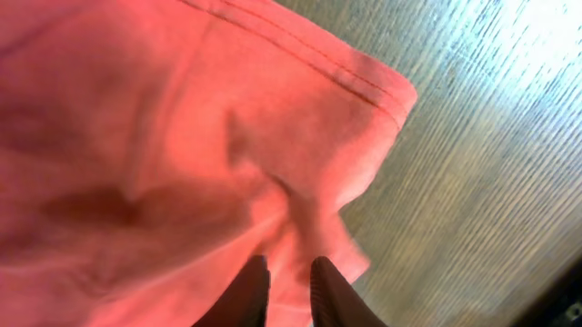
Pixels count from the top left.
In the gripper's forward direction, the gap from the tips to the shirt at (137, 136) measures 5.2 centimetres.
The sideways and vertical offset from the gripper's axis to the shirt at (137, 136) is 6.7 centimetres left and 2.7 centimetres up.
